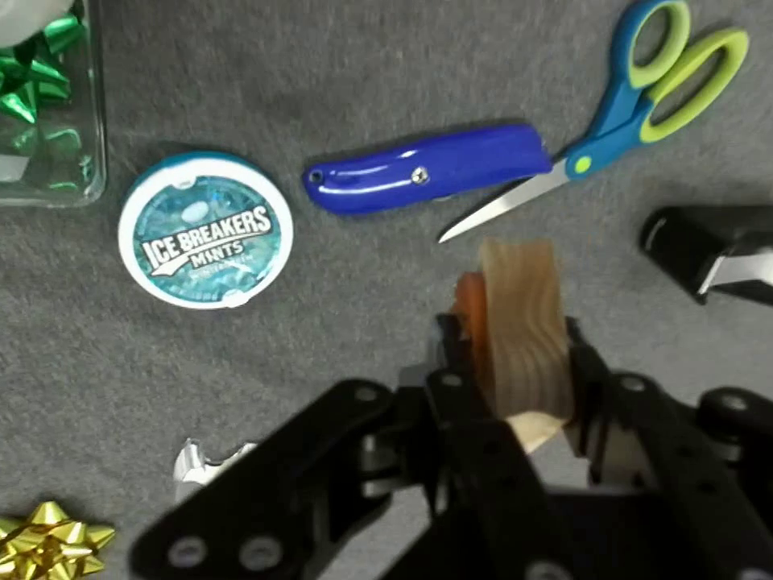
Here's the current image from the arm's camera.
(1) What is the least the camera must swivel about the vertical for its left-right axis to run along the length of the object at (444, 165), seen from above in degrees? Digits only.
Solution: 5
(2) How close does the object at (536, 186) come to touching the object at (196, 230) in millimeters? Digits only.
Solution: 92
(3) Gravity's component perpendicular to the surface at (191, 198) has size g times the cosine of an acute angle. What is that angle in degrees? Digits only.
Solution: 1
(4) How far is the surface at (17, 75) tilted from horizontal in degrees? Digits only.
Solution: 44
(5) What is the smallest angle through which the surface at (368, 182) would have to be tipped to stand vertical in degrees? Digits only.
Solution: 71
